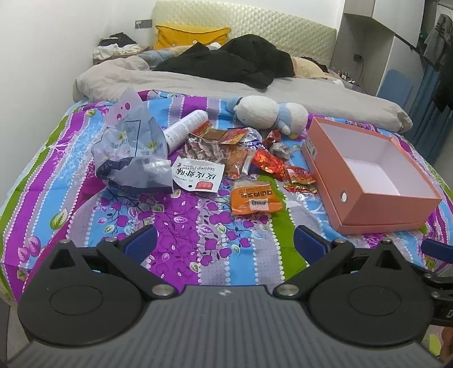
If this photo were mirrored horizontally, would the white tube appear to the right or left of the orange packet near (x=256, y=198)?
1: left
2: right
2
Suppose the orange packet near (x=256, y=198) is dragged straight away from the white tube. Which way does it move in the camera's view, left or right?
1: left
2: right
2
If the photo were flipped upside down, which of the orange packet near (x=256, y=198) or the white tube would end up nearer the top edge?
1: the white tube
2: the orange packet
2
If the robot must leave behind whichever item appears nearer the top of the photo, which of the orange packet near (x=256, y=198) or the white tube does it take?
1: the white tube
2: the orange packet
2
